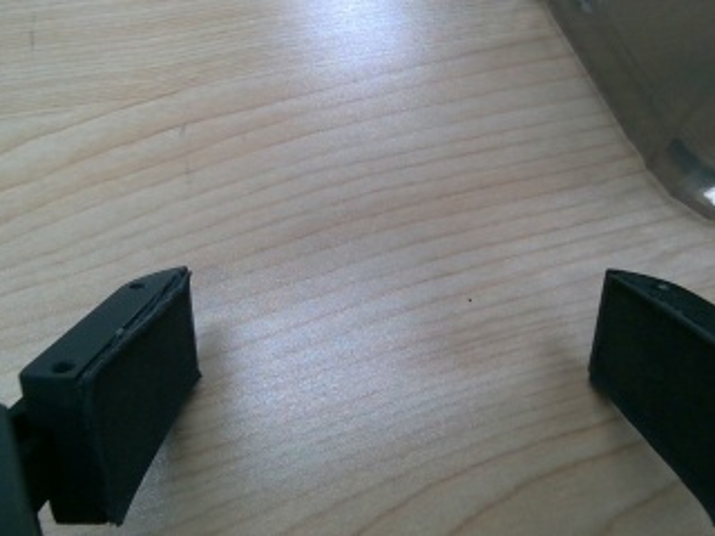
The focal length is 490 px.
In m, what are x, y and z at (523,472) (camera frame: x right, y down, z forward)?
(0.031, 0.039, 0.092)

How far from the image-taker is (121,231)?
11.5 centimetres

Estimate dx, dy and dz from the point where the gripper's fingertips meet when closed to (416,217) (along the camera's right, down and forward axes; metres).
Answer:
(0.006, -0.020, 0.005)

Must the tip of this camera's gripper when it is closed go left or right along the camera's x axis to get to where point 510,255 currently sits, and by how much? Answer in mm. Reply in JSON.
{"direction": "right", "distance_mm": 28}

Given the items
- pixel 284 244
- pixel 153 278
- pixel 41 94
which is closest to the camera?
pixel 153 278

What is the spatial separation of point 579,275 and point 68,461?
0.104 metres

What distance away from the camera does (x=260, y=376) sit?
100mm

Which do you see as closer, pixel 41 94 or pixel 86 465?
pixel 86 465

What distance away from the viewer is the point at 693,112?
0.441ft

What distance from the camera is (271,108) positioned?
134mm

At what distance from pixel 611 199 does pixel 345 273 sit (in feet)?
0.228

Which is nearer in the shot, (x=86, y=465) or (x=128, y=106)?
(x=86, y=465)

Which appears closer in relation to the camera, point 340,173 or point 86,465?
point 86,465

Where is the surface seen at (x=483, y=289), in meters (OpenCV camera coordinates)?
(0.028, 0.005, 0.110)

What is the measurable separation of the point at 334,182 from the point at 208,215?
32mm

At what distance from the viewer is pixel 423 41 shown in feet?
0.487

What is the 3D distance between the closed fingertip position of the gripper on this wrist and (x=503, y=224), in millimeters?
33

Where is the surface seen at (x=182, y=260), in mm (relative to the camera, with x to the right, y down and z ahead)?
(-41, -2, 112)

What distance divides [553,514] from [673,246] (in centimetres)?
6.9

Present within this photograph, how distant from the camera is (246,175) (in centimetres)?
12.3

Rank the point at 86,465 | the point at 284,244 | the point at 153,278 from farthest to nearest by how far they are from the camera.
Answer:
the point at 284,244 > the point at 153,278 > the point at 86,465

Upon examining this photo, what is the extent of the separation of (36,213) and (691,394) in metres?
0.138

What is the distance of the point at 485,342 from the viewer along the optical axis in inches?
4.09

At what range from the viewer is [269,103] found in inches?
5.32

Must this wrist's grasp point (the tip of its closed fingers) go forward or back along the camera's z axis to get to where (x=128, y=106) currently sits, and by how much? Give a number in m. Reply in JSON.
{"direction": "forward", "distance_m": 0.020}

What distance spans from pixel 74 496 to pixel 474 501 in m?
0.066

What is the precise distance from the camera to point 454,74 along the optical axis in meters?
0.142
